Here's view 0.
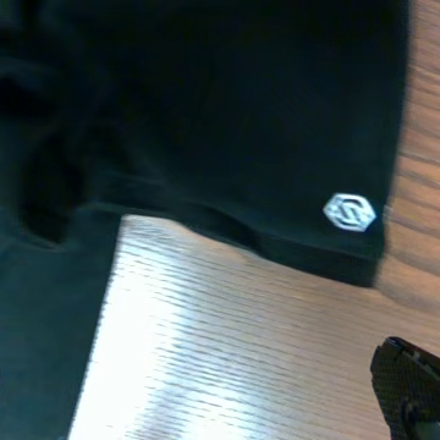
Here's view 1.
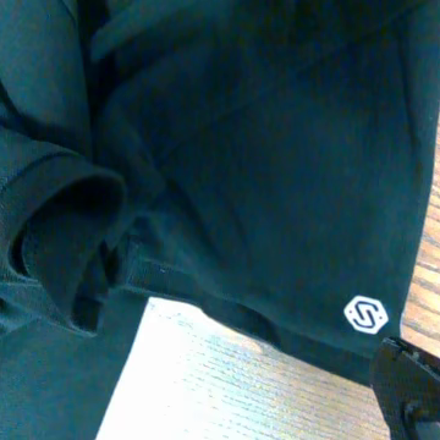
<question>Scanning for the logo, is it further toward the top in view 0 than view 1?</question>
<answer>yes</answer>
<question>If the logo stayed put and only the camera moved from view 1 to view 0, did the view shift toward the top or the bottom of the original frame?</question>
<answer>the bottom</answer>
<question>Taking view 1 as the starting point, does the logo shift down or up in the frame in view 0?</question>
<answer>up</answer>
